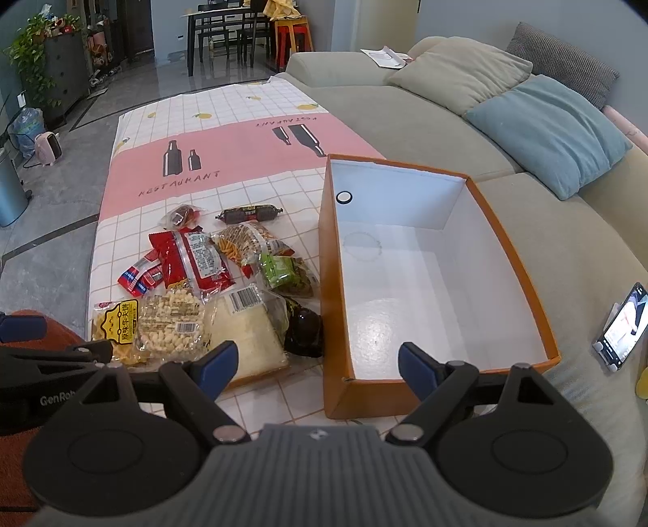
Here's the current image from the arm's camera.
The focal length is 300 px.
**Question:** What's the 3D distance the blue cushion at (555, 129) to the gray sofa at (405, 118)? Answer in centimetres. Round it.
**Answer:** 46 centimetres.

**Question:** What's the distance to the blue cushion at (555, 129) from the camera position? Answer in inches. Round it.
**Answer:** 23 inches.

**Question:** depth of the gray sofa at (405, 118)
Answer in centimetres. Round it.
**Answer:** 79 centimetres.

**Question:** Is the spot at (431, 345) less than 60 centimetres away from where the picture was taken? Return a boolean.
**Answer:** True

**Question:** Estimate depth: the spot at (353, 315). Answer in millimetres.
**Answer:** 363 millimetres.

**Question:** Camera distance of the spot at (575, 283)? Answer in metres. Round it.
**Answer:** 0.42 metres.

